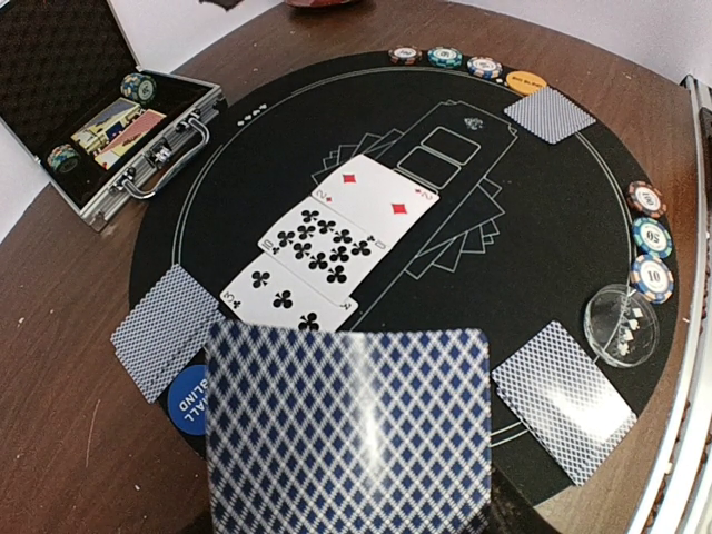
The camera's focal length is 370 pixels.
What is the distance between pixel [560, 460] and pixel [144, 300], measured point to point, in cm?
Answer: 31.7
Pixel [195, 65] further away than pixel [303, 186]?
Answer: Yes.
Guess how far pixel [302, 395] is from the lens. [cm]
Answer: 6.7
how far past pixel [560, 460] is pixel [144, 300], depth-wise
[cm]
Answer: 7.9
